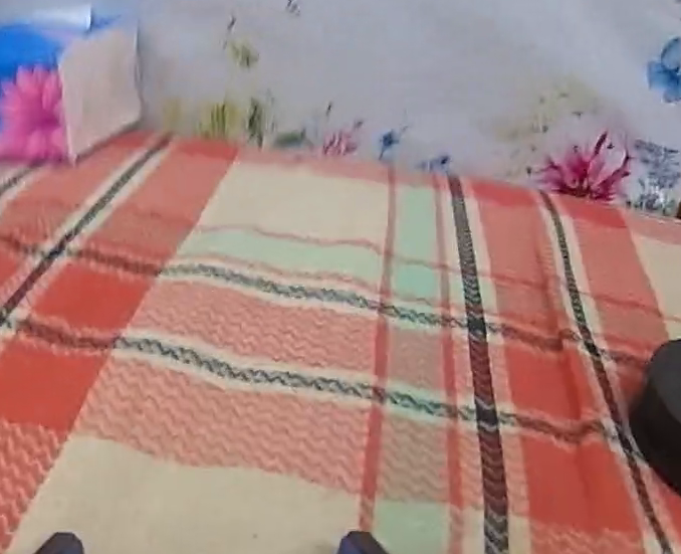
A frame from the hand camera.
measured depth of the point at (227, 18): 395 millimetres
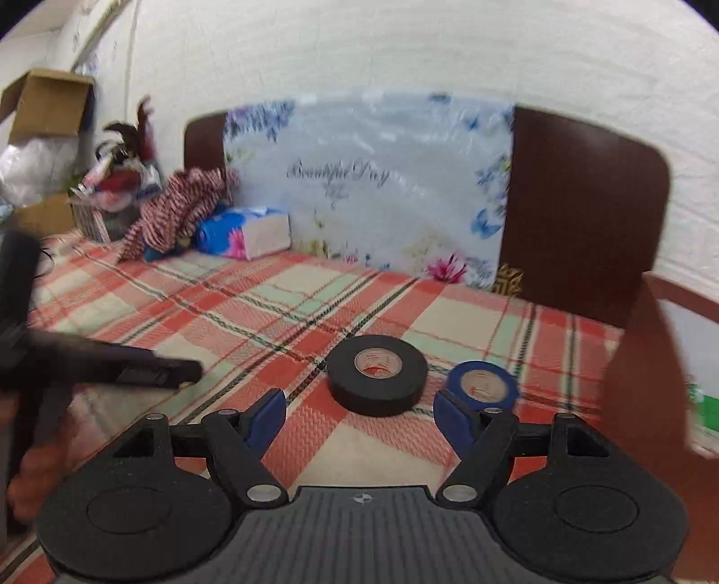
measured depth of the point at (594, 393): 235 millimetres
